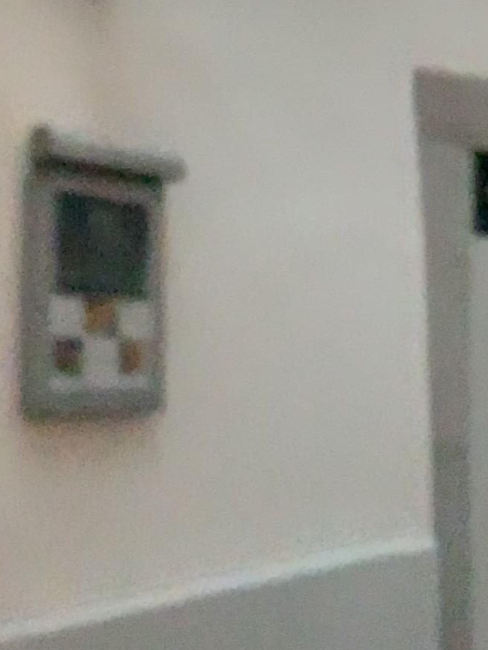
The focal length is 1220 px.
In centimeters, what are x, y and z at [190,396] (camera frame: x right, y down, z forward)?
(-13, 17, 287)

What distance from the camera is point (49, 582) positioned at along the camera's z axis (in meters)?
2.55

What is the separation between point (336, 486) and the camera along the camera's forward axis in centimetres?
335

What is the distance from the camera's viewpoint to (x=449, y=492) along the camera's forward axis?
379cm

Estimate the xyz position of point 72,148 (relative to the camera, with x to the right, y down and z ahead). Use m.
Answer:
(-0.36, -0.37, 2.54)

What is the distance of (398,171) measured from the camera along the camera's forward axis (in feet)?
12.2

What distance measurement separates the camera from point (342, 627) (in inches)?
130

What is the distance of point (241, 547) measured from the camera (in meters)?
3.02

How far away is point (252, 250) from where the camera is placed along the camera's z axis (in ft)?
10.2

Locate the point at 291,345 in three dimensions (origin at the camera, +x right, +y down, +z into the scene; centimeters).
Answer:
(13, 5, 321)

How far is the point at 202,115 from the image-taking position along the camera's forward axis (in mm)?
2966

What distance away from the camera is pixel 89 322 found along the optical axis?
2.56 metres
